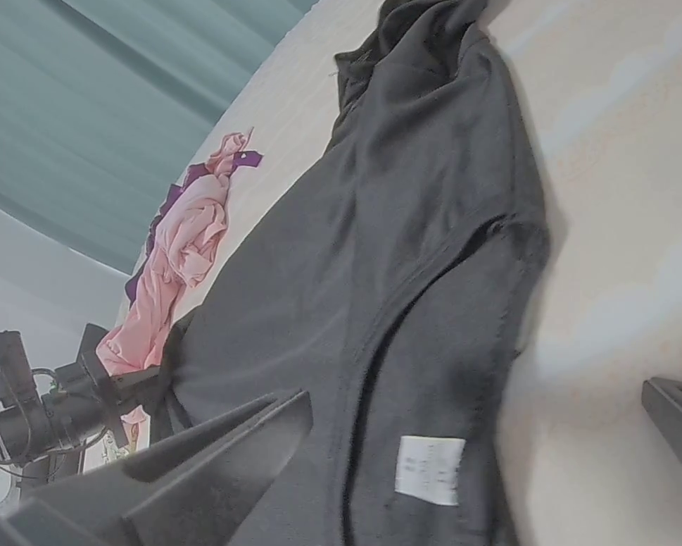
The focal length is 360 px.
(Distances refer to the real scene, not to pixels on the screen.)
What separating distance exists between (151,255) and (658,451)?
62.1cm

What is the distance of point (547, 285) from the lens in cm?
10.5

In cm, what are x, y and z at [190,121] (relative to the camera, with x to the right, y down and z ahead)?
(-77.7, -70.1, 173.7)

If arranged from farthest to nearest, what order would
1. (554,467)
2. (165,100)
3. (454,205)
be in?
(165,100) → (454,205) → (554,467)

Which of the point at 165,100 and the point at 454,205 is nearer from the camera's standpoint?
the point at 454,205

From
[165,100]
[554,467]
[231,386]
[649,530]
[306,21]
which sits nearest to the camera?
[649,530]

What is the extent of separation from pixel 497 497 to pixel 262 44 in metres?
1.710

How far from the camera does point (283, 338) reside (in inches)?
8.63

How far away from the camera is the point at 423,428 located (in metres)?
0.115

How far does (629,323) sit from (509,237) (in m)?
0.047

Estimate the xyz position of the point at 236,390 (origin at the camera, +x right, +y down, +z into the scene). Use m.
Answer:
(-0.070, 0.076, 0.245)

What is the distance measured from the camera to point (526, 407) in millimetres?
98

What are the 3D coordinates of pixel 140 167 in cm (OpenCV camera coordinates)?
(-114.9, -53.4, 198.4)

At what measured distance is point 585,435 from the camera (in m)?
0.081

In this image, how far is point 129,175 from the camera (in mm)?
2034

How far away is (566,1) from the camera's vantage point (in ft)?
0.444

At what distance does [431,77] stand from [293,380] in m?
0.180

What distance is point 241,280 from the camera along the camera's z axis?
294mm

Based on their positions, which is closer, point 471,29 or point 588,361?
point 588,361

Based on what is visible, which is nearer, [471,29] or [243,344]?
[471,29]

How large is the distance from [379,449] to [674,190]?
13.1cm

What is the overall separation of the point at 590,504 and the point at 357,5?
0.628 m

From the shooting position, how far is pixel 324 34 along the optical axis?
1.843 feet
